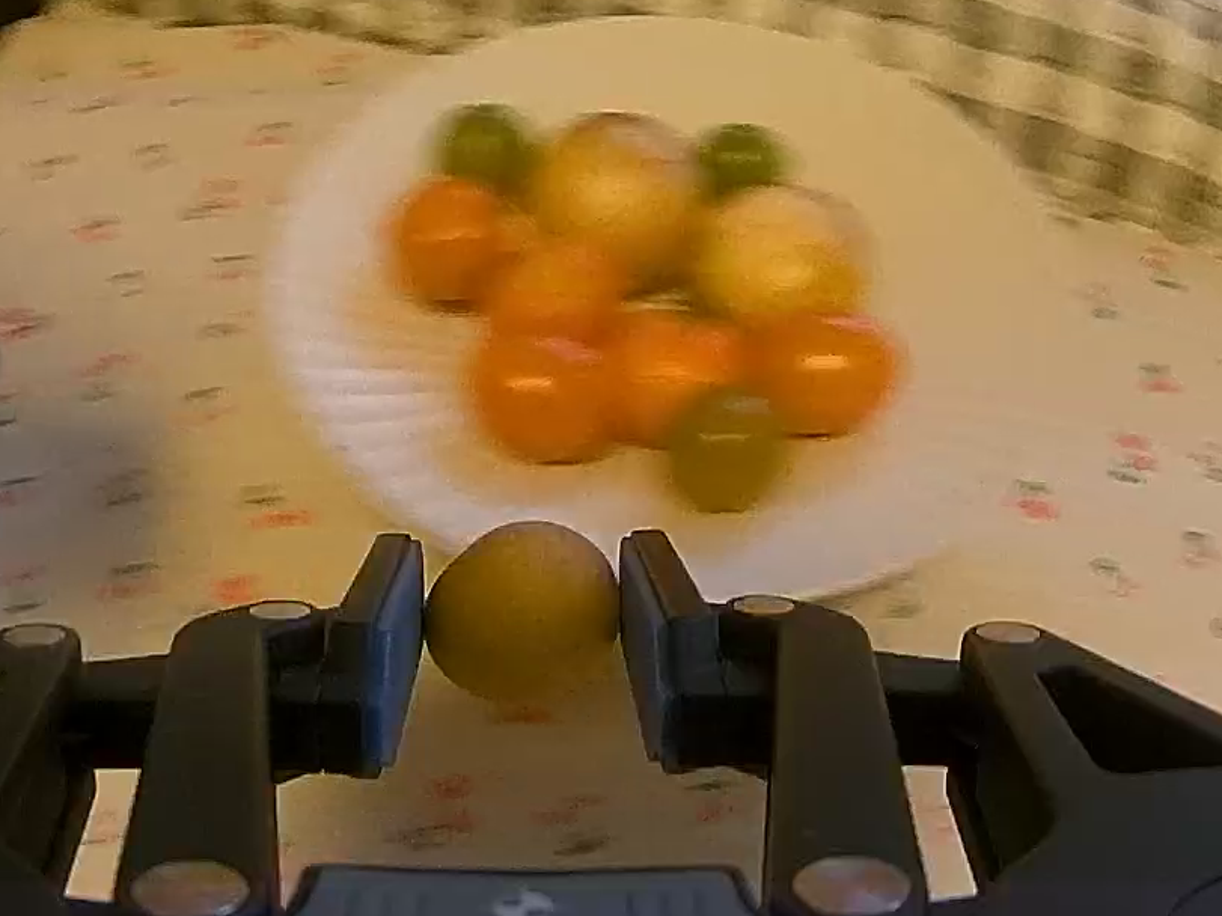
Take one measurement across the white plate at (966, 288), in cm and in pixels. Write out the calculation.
Real size ≈ 19.9 cm
Edges: (279, 232), (1022, 364)
Size in the image = √((1022 − 279)² + (364 − 232)²) = 755 px
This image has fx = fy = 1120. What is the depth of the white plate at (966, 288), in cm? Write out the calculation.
Depth = focal length × real size / size in the image = 1120 × 19.9 / 755 = 29.5 cm
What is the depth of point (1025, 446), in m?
0.241
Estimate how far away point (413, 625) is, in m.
0.124
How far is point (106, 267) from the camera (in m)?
0.351
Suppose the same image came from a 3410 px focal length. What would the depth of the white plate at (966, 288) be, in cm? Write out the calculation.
Depth = focal length × real size / size in the image = 3410 × 19.9 / 755 = 89.9 cm
